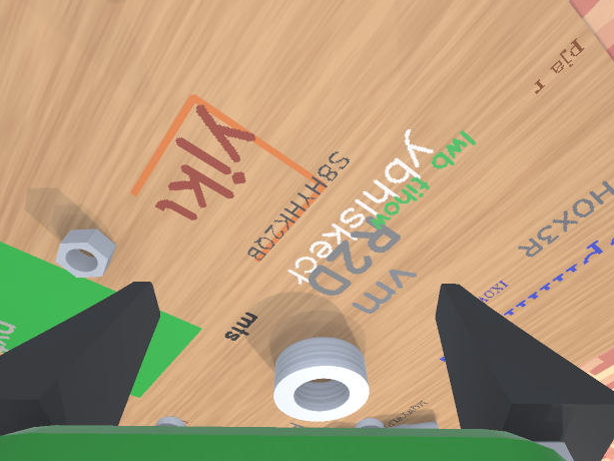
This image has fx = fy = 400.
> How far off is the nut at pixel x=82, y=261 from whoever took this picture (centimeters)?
18.7 centimetres
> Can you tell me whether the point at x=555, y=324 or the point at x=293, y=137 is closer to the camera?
the point at x=293, y=137
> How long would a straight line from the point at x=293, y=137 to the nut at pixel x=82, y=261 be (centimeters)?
11.3 centimetres
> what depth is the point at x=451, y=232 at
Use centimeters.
18.7 centimetres
